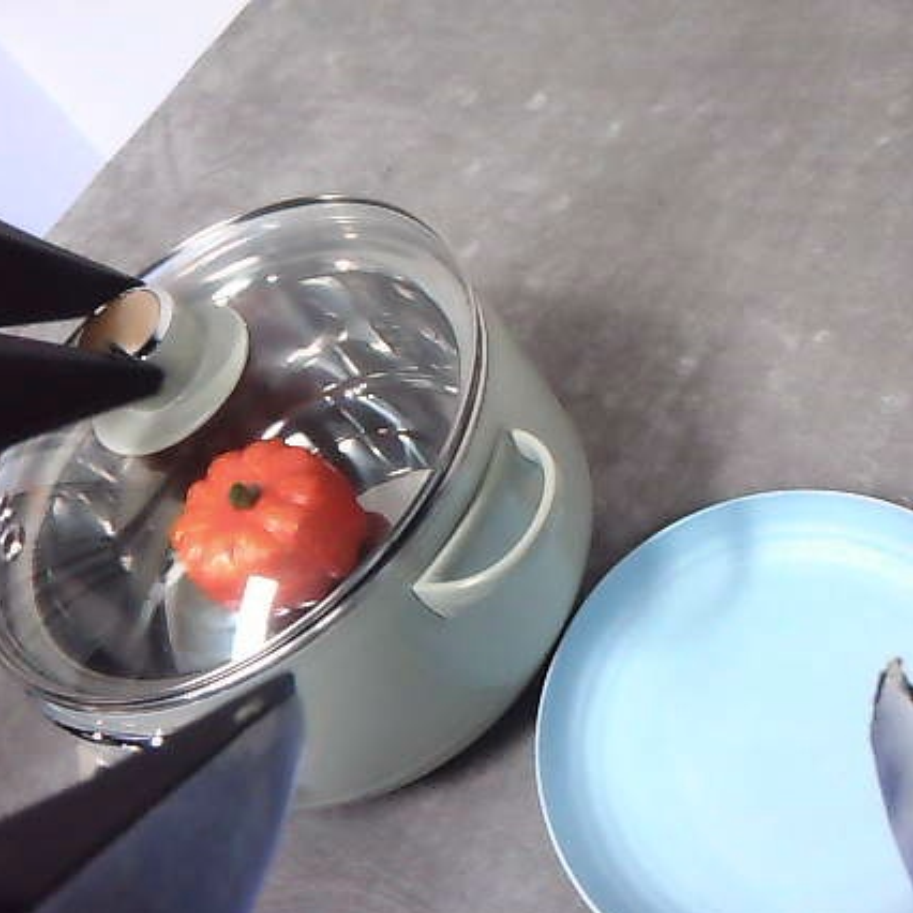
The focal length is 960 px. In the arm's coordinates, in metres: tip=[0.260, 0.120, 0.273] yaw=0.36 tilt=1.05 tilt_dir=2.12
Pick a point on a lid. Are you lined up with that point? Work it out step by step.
Lid: pixel (361, 354)
Where the gripper would land if it went straight down: below the picture
Gap right in the picture ~ -0.170 m
Gap up in the picture ~ 0.288 m
Picture right, in the arm's axes = (cos(yaw), sin(yaw)) = (cos(0.36), sin(0.36)) = (0.936, 0.352)
Picture up, in the arm's axes = (-sin(yaw), cos(yaw)) = (-0.352, 0.936)
Move = gap right * picture right + gap up * picture up = -0.170 * (0.936, 0.352) + 0.288 * (-0.352, 0.936) = (-0.260, 0.210) m
New position = tip + move = (0.260, 0.120) + (-0.260, 0.210) = (0.000, 0.330) m
Length of the move = sqrt((-0.260)**2 + 0.210**2) = 0.334 m
Lined up (within 0.02 m)? 0.334 >= 0.02, so no
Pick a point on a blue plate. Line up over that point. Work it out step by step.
Blue plate: pixel (712, 802)
Where the gripper would land if it went straight down: below the picture
Gap right in the picture ~ -0.027 m
Gap up in the picture ~ 0.080 m
Picture right, in the arm's axes = (cos(yaw), sin(yaw)) = (cos(0.36), sin(0.36)) = (0.936, 0.352)
Picture up, in the arm's axes = (-sin(yaw), cos(yaw)) = (-0.352, 0.936)
Move = gap right * picture right + gap up * picture up = -0.027 * (0.936, 0.352) + 0.080 * (-0.352, 0.936) = (-0.053, 0.065) m
New position = tip + move = (0.260, 0.120) + (-0.053, 0.065) = (0.207, 0.185) m
Length of the move = sqrt((-0.053)**2 + 0.065**2) = 0.084 m
Already lined up (within 0.02 m)? 0.084 >= 0.02, so no
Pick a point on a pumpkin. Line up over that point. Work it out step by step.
Pumpkin: pixel (275, 513)
Where the gripper would land if it went straight down: below the picture
Gap right in the picture ~ -0.184 m
Gap up in the picture ~ 0.181 m
Picture right, in the arm's axes = (cos(yaw), sin(yaw)) = (cos(0.36), sin(0.36)) = (0.936, 0.352)
Picture up, in the arm's axes = (-sin(yaw), cos(yaw)) = (-0.352, 0.936)
Move = gap right * picture right + gap up * picture up = -0.184 * (0.936, 0.352) + 0.181 * (-0.352, 0.936) = (-0.236, 0.105) m
New position = tip + move = (0.260, 0.120) + (-0.236, 0.105) = (0.024, 0.225) m
Length of the move = sqrt((-0.236)**2 + 0.105**2) = 0.258 m
Already lined up (within 0.02 m)? 0.258 >= 0.02, so no
